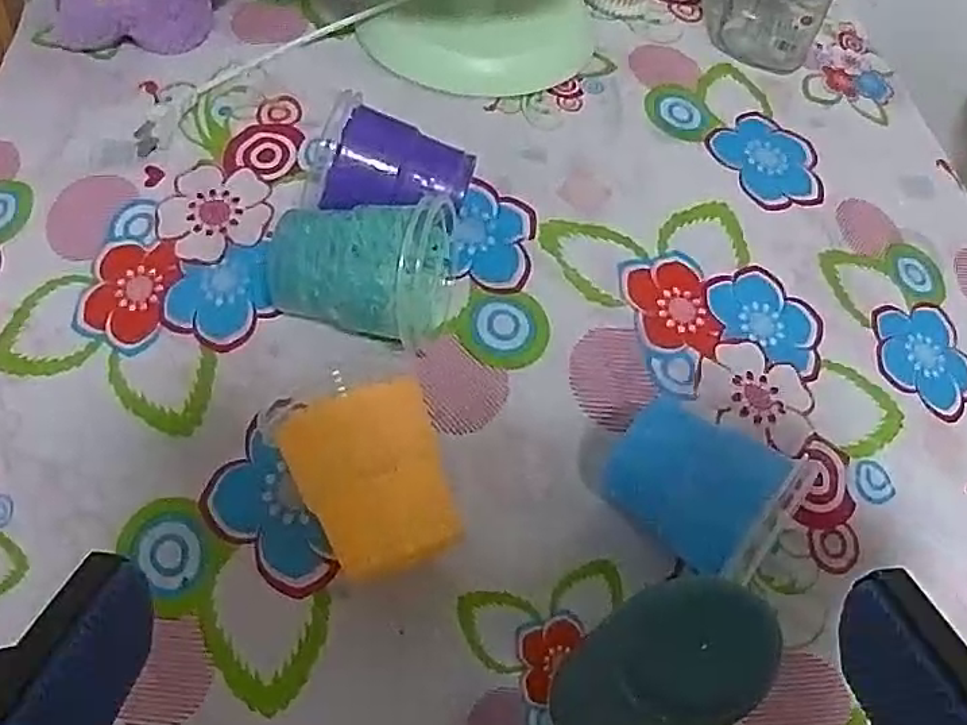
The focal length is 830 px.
Query: Tearing strips off a print of this image starting at its bottom, which of the purple cup at (397, 157) or the dark teal cup at (666, 673) is torn away first?
Result: the dark teal cup
Query: Listing them right to left as the camera sees them, which should I name first, the dark teal cup at (666, 673) or the purple cup at (397, 157)?
Result: the dark teal cup
Query: If the wrist rolled 180 degrees so the camera is upside down, would the dark teal cup at (666, 673) show up to the left or right of the purple cup at (397, 157)?
Result: left
